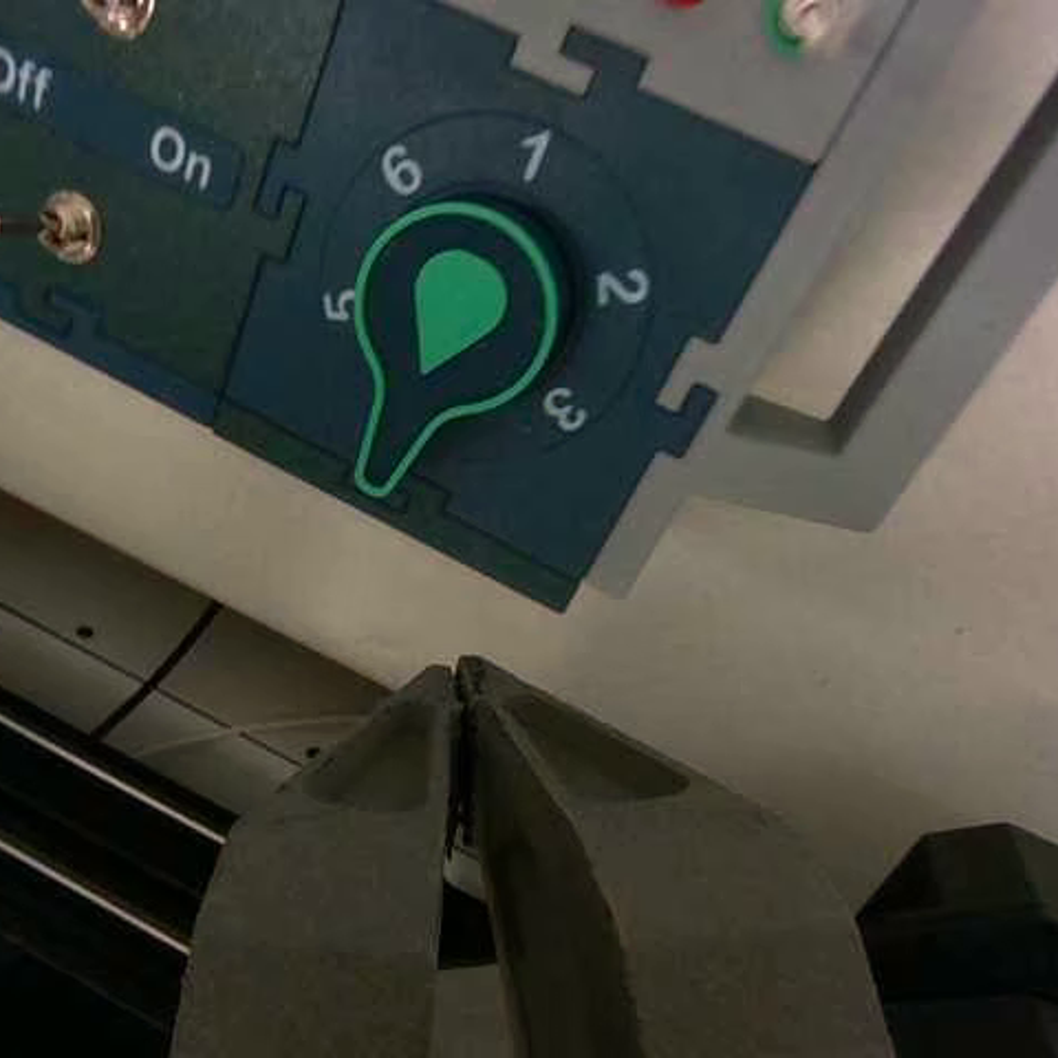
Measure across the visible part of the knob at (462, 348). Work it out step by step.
True size ≈ 4.0 cm
Endpoints: (360, 348), (556, 348)
Size in pixels = 556 - 360 = 196 px
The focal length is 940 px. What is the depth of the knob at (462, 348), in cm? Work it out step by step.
Depth = focal length * true size / size in pixels = 940 * 4.0 / 196 = 19.2 cm
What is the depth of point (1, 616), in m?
0.516
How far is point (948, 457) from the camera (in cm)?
26.2
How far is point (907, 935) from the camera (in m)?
0.210
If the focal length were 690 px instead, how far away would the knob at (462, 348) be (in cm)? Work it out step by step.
Depth = focal length * true size / size in pixels = 690 * 4.0 / 196 = 14.1 cm
